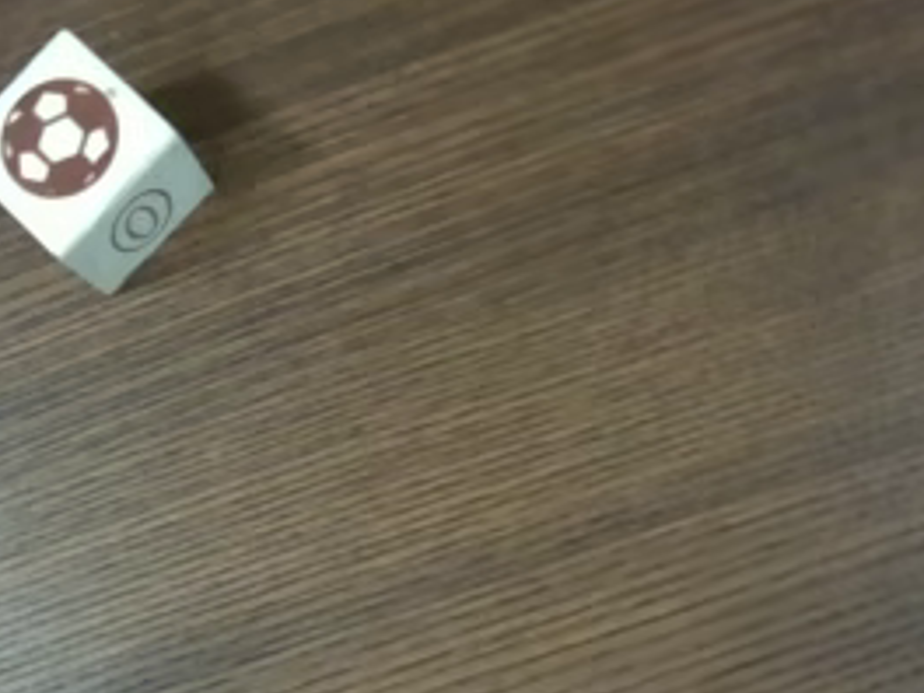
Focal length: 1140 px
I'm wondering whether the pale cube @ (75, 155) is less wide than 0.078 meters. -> yes
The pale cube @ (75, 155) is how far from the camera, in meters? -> 0.197 meters
